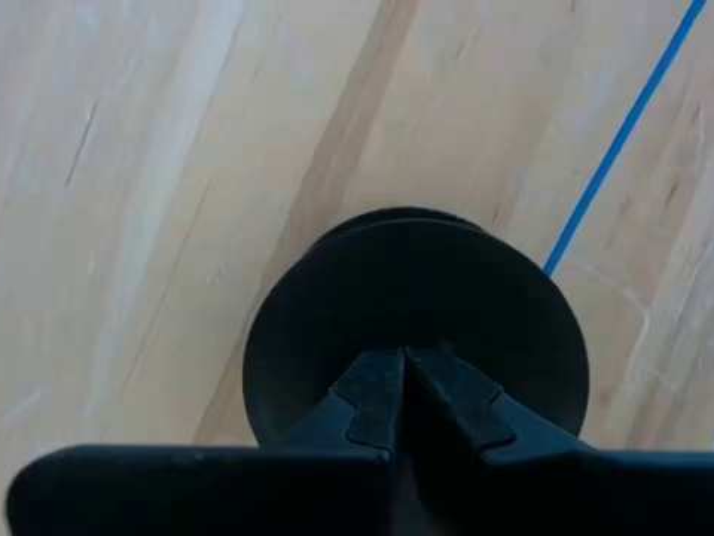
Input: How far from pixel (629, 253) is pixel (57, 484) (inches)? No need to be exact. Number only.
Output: 5
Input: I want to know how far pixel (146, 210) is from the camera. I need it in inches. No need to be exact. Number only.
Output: 5
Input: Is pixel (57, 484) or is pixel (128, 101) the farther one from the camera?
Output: pixel (128, 101)
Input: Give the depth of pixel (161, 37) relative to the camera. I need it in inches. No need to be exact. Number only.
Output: 5
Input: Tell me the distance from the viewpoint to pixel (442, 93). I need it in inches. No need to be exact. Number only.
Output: 5
